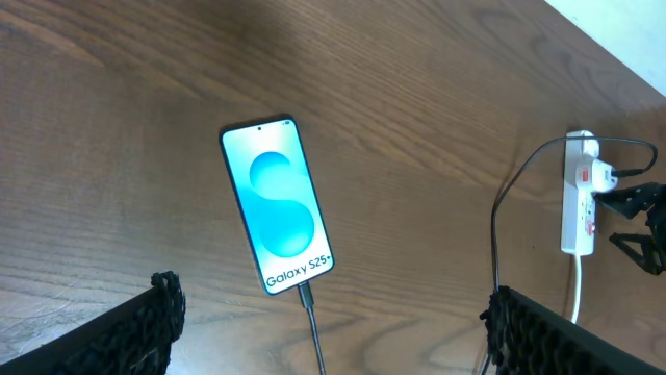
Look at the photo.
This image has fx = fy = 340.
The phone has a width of 7.3 centimeters.
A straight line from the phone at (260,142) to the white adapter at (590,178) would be 50.0 centimeters long.
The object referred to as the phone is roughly 15.9 centimeters long.
